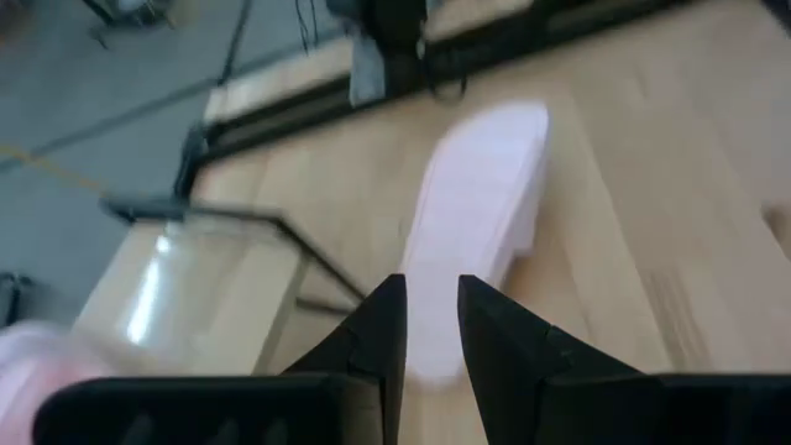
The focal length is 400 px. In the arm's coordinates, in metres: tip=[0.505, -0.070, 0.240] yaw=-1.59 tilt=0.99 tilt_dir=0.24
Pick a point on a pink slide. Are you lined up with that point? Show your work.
Pink slide: pixel (473, 224)
Spot straight below the gripper: (530, 420)
Error right in the picture: about -0.013 m
Error up in the picture: about 0.132 m
Picture right, in the arm's axes = (cos(yaw), sin(yaw)) = (cos(-1.59), sin(-1.59)) = (-0.019, -1.000)
Picture up, in the arm's axes = (-sin(yaw), cos(yaw)) = (1.000, -0.019)
Move = error right * picture right + error up * picture up = -0.013 * (-0.019, -1.000) + 0.132 * (1.000, -0.019) = (0.132, 0.010) m
New position = tip + move = (0.505, -0.070) + (0.132, 0.010) = (0.637, -0.060) m
Length of the move = sqrt(0.132^2 + 0.010^2) = 0.132 m
Lined up (within 0.02 m)? 0.132 >= 0.02, so no
